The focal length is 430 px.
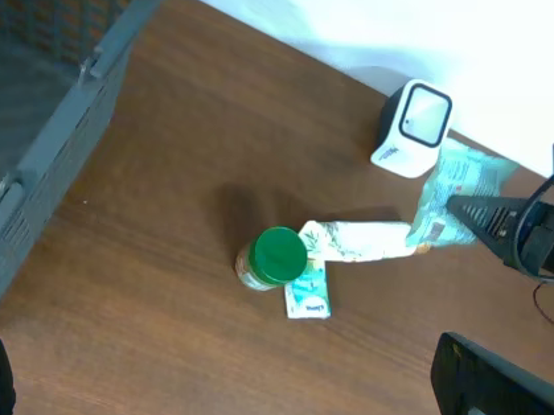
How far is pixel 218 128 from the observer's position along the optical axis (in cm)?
62.4

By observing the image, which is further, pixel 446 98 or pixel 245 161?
pixel 446 98

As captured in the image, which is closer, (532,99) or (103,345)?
(103,345)

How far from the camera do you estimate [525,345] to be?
704 mm

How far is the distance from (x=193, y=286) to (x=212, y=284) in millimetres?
24

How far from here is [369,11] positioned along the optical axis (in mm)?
640

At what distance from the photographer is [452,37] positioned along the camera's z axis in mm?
646

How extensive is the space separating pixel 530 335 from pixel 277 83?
1.835 feet

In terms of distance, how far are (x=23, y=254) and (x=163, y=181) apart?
0.200 meters

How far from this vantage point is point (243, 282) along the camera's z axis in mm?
560

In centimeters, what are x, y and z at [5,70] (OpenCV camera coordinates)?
(-35.4, -17.9, 52.0)

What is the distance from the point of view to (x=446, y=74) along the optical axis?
70.3 cm

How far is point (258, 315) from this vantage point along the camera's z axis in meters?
0.559

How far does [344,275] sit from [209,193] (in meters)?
0.223

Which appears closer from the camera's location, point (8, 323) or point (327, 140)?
point (8, 323)

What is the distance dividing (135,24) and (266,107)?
372 millimetres

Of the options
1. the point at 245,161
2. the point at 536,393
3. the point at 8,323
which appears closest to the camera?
the point at 536,393

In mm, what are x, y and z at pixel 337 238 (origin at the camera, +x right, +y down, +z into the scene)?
(79, 42, 593)

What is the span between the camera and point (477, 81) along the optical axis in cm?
70.2

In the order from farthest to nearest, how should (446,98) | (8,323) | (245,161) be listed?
(446,98) → (245,161) → (8,323)

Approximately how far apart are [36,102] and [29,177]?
335 millimetres

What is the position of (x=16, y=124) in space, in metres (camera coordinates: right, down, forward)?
(-0.328, -0.105, 0.505)

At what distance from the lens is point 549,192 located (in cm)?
83.8
